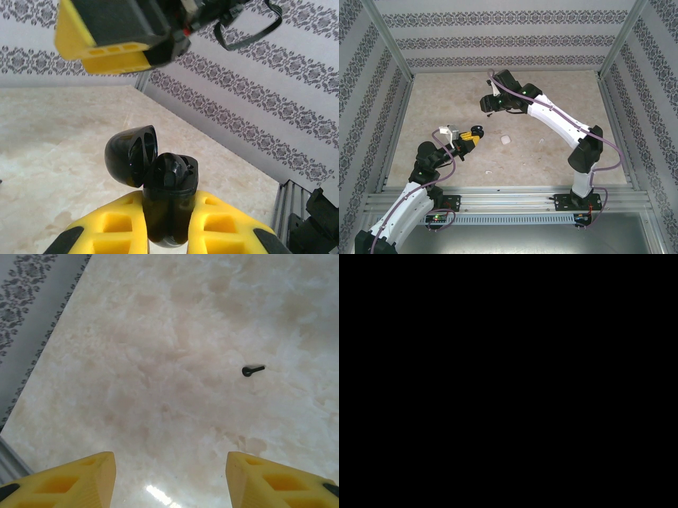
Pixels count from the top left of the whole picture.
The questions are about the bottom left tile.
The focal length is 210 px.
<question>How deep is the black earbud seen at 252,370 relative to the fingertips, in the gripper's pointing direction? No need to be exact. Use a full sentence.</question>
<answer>Along where the gripper points, the separation between its tips and the black earbud seen at 252,370 is 0.22 meters.</answer>
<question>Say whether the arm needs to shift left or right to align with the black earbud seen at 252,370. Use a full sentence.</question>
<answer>For alignment with the black earbud seen at 252,370, the direction of travel is right.</answer>
